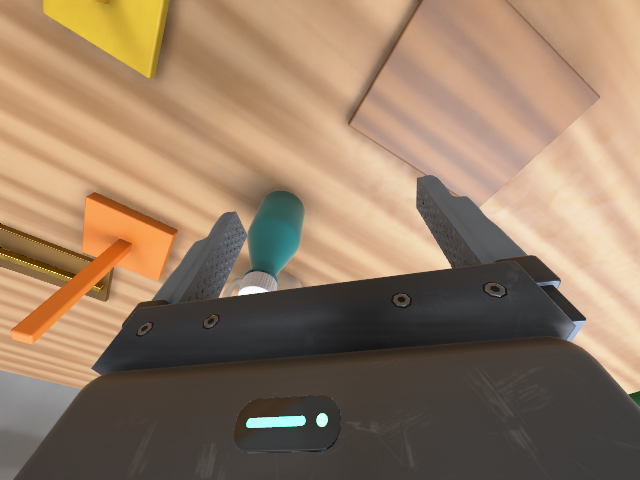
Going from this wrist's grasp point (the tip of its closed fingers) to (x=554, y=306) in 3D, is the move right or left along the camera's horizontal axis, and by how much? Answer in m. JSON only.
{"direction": "right", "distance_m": 0.045}

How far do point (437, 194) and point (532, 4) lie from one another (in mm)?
203

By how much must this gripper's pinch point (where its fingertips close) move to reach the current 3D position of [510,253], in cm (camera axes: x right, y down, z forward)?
(5.9, 2.4, -7.3)

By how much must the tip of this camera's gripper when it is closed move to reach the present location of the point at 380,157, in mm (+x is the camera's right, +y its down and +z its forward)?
(62, -69, 106)

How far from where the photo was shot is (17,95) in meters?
0.233

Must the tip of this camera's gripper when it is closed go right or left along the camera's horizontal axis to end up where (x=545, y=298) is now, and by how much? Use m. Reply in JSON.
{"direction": "right", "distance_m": 0.045}

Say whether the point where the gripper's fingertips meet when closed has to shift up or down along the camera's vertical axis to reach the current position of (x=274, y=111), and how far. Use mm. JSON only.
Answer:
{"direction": "up", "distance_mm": 105}

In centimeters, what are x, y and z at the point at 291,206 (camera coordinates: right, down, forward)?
(-3.1, -3.6, 25.9)

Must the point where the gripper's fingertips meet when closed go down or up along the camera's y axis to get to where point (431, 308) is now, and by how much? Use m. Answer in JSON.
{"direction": "down", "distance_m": 0.035}

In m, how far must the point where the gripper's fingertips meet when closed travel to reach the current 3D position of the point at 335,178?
0.132

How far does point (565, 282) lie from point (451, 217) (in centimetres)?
40.7

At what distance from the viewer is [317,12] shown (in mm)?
192

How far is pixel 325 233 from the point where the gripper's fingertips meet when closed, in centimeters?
16.7

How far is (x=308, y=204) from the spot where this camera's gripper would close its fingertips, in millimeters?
145

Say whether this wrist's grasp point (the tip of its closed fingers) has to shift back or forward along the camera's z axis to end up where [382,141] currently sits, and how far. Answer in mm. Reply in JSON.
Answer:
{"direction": "forward", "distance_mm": 87}

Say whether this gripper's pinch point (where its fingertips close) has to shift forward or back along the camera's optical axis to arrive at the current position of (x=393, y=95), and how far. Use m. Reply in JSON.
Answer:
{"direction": "forward", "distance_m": 0.064}

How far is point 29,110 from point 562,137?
531 millimetres

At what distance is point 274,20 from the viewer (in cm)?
19.6

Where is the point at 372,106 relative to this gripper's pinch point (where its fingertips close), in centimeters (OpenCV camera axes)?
(4.5, -10.3, 7.0)

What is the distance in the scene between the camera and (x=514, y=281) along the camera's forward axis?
0.183 feet
